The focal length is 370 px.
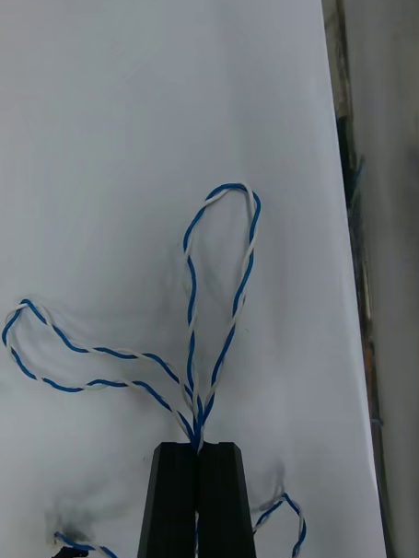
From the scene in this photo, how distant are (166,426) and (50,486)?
50 millimetres

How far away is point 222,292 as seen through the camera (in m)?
0.106

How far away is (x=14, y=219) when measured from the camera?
0.100 metres

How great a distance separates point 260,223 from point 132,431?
3.14 inches

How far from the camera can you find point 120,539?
0.134m

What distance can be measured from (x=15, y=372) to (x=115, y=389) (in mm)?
33

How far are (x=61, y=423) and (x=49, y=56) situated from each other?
4.28 inches

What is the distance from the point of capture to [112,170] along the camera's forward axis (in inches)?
3.80

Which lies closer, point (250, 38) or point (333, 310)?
point (250, 38)

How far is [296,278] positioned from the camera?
0.346 feet

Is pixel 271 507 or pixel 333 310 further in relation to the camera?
pixel 271 507

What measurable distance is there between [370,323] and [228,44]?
85 mm

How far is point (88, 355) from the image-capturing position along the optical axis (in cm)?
11.2

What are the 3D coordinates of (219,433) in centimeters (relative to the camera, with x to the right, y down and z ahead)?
(0.3, 5.1, 12.0)

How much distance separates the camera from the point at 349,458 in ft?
0.405

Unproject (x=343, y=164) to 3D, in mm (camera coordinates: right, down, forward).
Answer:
(35, -30, 96)

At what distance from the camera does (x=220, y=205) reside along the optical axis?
9.9 centimetres

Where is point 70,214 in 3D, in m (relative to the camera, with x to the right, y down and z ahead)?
(-0.039, -0.018, 0.100)

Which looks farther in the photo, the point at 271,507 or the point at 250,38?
the point at 271,507

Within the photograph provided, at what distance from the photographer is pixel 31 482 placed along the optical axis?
0.416ft

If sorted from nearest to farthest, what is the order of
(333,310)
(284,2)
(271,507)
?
1. (284,2)
2. (333,310)
3. (271,507)

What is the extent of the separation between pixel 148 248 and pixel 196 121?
36mm

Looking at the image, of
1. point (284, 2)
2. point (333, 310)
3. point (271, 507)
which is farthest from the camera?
point (271, 507)
